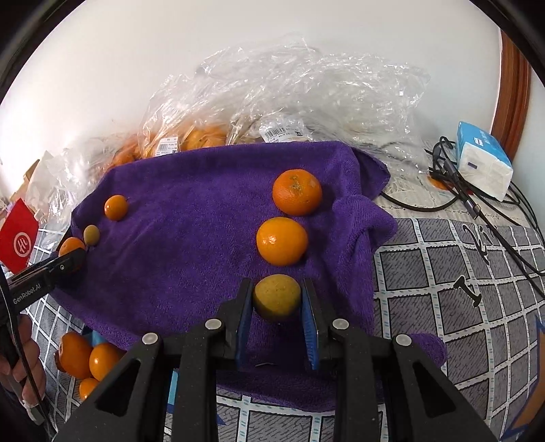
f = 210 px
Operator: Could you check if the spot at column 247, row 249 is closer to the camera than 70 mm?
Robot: No
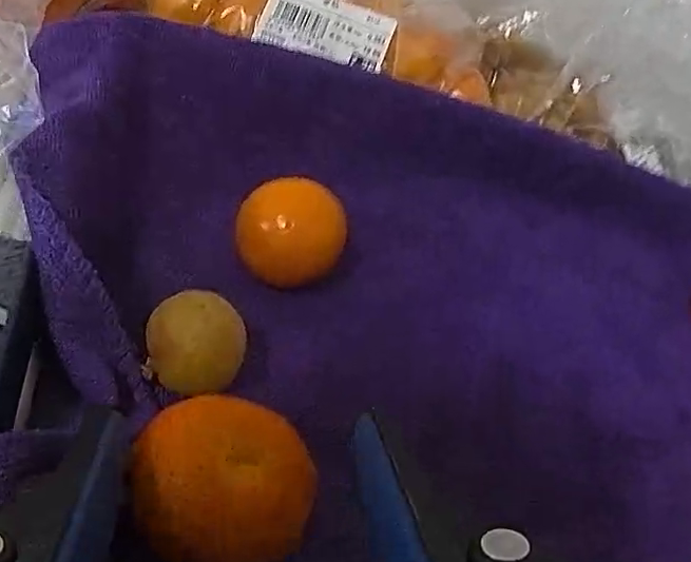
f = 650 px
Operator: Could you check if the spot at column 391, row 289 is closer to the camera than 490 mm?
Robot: Yes
